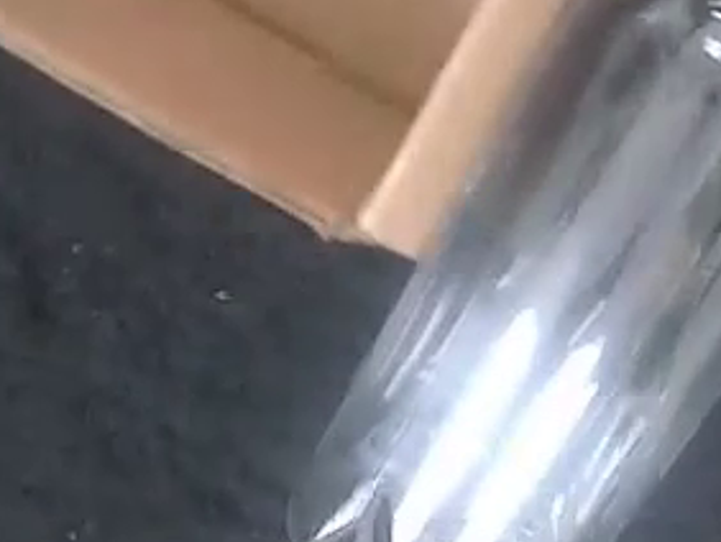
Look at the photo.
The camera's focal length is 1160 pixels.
[INFO] camera range to the spot at (190, 351): 198 mm
[INFO] real distance the spot at (190, 351) to the spot at (372, 83): 54 mm
[INFO] measured depth of the spot at (387, 29): 177 mm
[INFO] depth of the spot at (8, 272): 204 mm
[INFO] the spot at (372, 83) z distance from camera: 179 mm
